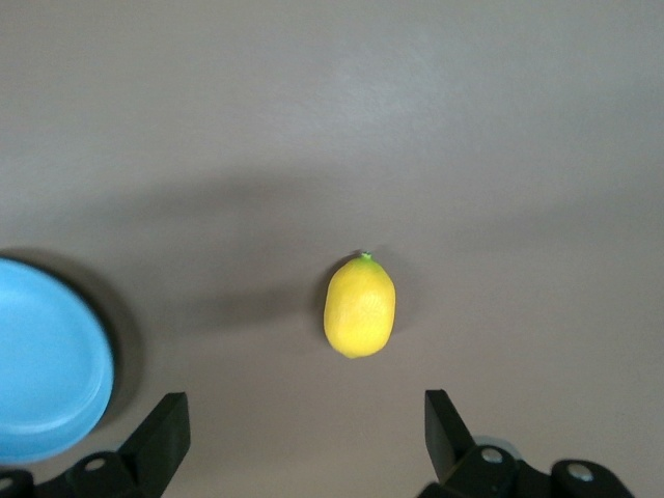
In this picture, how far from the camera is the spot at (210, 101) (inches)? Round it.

approx. 13 in

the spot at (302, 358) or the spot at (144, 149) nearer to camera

the spot at (144, 149)

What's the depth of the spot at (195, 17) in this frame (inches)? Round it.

approx. 13 in

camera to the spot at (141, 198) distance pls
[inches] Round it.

approx. 14 in

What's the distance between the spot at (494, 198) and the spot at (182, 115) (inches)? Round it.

approx. 11 in

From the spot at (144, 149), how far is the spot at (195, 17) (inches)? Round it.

approx. 5 in

